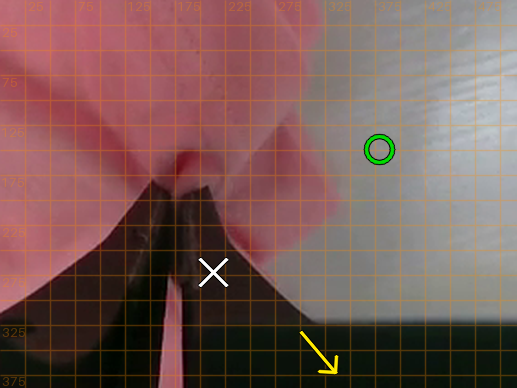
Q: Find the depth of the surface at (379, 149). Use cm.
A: 16.8 cm
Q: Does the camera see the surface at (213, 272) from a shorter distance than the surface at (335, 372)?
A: No
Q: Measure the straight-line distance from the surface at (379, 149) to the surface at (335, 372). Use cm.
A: 13.8 cm
